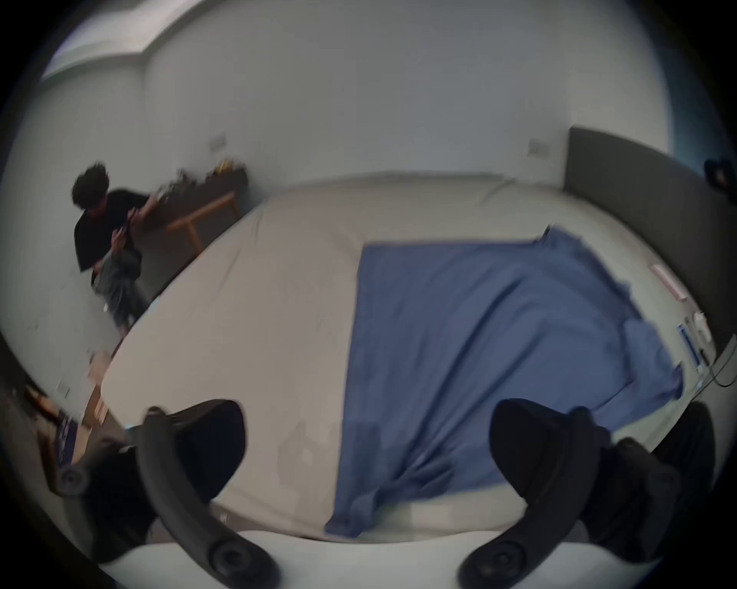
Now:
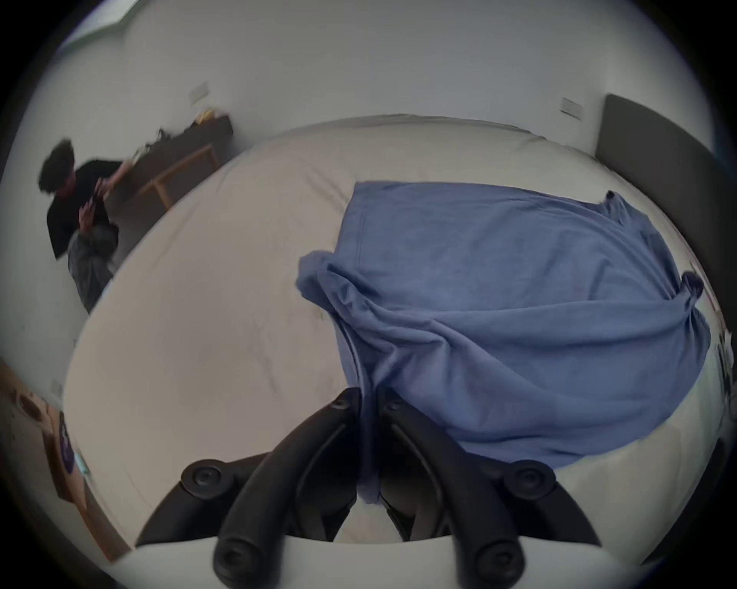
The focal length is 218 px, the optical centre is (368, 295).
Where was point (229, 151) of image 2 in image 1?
[247, 200]
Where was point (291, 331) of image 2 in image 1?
[337, 324]
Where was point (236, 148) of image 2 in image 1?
[252, 197]
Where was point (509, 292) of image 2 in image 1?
[444, 302]
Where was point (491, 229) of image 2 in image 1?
[441, 271]
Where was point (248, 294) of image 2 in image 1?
[308, 309]
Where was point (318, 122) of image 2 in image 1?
[323, 178]
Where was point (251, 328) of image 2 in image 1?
[313, 324]
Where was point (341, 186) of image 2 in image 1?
[352, 246]
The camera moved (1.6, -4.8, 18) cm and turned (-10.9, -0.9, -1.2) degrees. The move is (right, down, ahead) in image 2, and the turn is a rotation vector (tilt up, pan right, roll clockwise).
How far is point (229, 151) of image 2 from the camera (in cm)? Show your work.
Same point in image 1: (247, 200)
Lens distortion: too large to triangulate
Estimated depth ~ 102.5 cm
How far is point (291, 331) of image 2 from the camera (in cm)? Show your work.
Same point in image 1: (337, 324)
Lens distortion: small
Corrected for the turn = (337, 324) rotated by (10.9, 0.9, 1.2) degrees = (341, 282)
Shift in x = 341 - 291 = 50 px
Pixels from centre = 341 - 368 = -27 px
Depth = (focal length * move right - pixels from centre * move ahead) / shift = (218 * 1.6 - (-27) * 18) / 50 = (348.8 - (-486)) / 50 = 834.8 / 50 = 16.7 cm
